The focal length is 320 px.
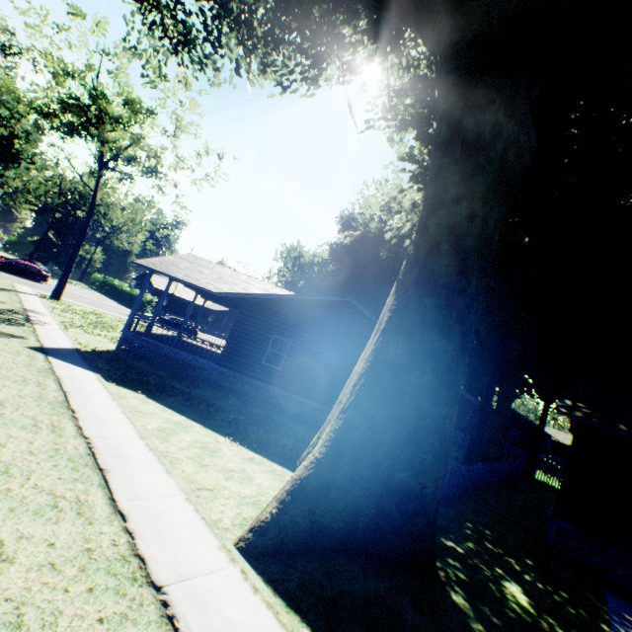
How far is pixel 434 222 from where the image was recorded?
7562 mm

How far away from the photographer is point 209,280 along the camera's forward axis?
56.3 feet

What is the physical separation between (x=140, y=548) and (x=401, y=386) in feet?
16.4

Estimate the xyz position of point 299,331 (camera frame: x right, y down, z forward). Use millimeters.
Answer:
(-847, 795, 16422)

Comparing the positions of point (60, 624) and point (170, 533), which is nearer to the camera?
point (60, 624)

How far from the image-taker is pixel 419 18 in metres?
9.52

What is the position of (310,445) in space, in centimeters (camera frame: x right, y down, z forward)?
(-14, 338, 823)

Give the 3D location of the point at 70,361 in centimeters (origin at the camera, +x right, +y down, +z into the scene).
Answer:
(-855, 160, 1101)

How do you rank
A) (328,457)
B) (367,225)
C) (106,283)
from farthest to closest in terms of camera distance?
(106,283) → (367,225) → (328,457)

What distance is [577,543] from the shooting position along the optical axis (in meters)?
10.2

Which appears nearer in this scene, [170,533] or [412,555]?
[170,533]

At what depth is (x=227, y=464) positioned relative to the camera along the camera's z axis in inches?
312

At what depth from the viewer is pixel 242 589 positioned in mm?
4203

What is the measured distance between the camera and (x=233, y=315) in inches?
2470

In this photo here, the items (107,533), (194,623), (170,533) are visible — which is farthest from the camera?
(170,533)

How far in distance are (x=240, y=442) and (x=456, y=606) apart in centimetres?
645

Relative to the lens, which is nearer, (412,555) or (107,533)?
(107,533)

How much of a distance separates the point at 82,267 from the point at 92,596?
79607 millimetres

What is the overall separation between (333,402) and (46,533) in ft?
43.0

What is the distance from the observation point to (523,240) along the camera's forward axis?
19.5 m

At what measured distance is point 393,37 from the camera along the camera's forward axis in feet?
48.6

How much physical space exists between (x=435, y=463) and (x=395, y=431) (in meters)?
1.11

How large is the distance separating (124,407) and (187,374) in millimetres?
7841
